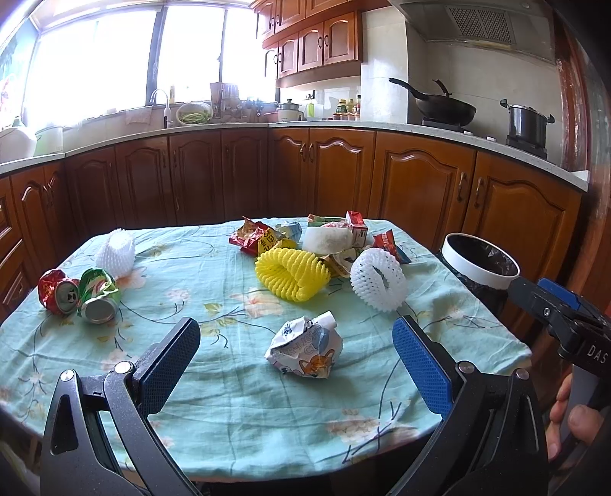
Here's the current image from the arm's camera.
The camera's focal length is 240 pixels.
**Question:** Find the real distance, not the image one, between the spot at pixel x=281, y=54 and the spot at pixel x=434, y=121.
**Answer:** 1.548 m

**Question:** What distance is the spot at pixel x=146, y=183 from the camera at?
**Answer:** 1.207 m

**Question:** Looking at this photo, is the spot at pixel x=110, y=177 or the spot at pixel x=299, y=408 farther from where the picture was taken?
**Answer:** The spot at pixel x=110, y=177

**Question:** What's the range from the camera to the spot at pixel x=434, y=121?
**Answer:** 0.837 m

